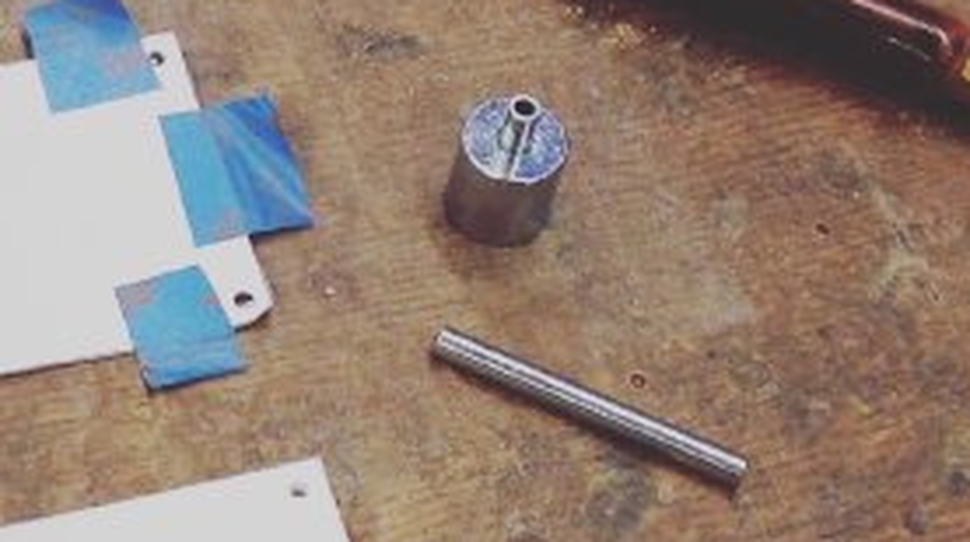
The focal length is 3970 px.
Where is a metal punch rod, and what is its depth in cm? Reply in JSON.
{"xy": [586, 407], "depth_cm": 74.9}
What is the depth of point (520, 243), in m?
0.768
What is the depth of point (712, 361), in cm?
75.8
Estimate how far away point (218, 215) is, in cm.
77.0
